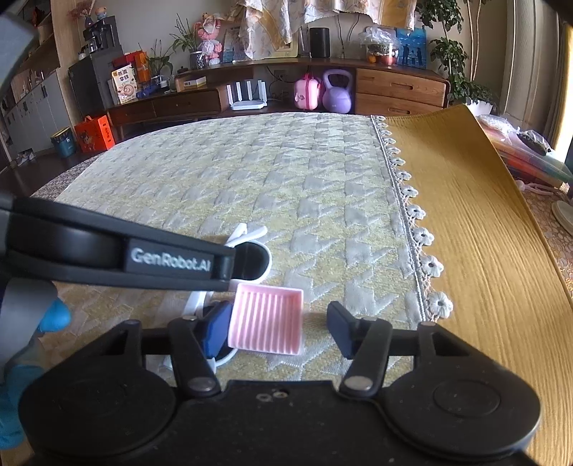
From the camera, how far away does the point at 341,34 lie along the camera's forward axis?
4.226 feet

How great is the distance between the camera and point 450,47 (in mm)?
953

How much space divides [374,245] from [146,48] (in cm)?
249.7

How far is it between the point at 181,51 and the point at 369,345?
2291mm

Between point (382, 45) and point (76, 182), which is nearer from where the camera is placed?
point (76, 182)

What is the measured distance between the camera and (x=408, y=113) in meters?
1.219

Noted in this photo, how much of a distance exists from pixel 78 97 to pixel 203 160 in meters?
2.626

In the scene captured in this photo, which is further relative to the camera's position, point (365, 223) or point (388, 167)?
point (388, 167)

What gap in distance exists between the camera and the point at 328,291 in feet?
0.594

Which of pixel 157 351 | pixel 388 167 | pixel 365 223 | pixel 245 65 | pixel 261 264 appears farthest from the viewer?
pixel 245 65

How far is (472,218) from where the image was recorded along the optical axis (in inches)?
8.87

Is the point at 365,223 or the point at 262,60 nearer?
the point at 365,223

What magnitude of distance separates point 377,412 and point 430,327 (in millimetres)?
48

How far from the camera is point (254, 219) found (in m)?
0.243

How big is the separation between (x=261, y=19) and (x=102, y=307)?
179.0 centimetres

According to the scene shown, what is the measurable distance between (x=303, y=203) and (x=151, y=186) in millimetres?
199

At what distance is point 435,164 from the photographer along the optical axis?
303 mm

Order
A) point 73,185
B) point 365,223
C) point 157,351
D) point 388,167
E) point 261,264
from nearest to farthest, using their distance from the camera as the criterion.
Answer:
point 157,351 < point 261,264 < point 365,223 < point 388,167 < point 73,185

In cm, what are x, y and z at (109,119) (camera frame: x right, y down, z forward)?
(-149.0, -108.3, 178.1)

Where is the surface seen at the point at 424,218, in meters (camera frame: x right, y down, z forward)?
(0.137, -0.025, 0.229)

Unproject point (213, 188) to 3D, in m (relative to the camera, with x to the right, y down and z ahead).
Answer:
(-0.076, -0.063, 0.288)

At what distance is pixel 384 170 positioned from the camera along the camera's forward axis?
0.293 metres

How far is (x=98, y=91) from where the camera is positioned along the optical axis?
1.611 meters
